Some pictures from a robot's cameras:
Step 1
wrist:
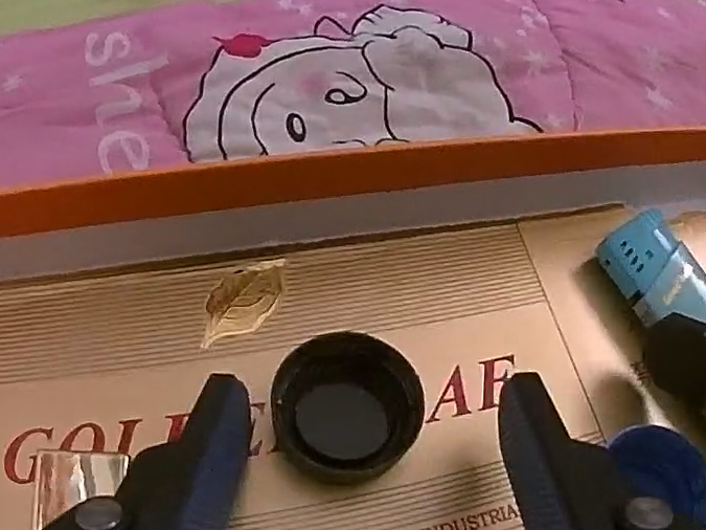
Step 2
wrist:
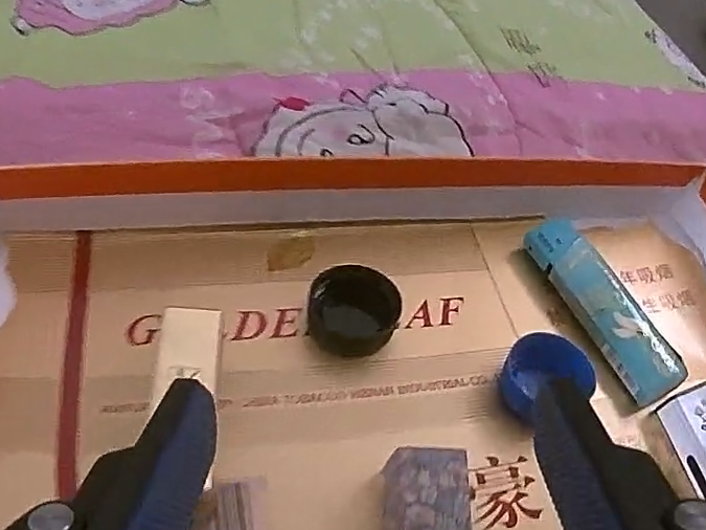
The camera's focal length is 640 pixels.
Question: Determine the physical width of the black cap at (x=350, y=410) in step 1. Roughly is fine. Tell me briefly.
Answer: The physical width of the black cap at (x=350, y=410) in step 1 comes out to 3 cm.

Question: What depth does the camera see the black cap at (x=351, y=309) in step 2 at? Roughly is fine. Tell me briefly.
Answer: The camera is separated from the black cap at (x=351, y=309) in step 2 by 21 cm.

